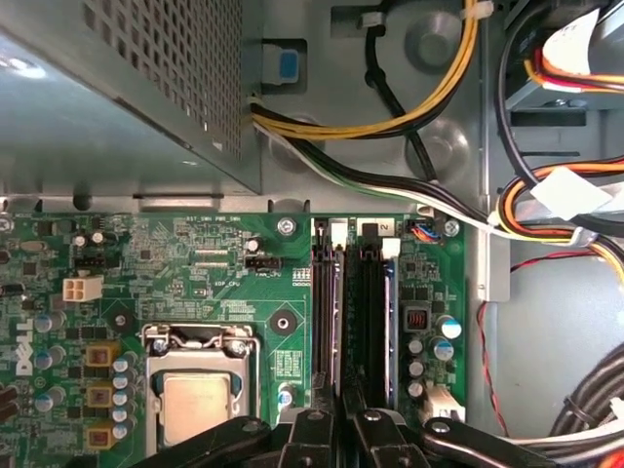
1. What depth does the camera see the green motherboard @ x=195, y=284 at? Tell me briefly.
Looks like 0.17 m.
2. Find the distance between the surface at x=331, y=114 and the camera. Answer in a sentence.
The surface at x=331, y=114 sits about 0.18 m away.
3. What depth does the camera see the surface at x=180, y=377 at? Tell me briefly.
Approximately 0.17 m.
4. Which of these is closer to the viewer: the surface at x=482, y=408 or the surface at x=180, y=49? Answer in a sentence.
The surface at x=180, y=49 is the nearer one.
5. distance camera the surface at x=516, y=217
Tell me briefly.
0.15 m or so.
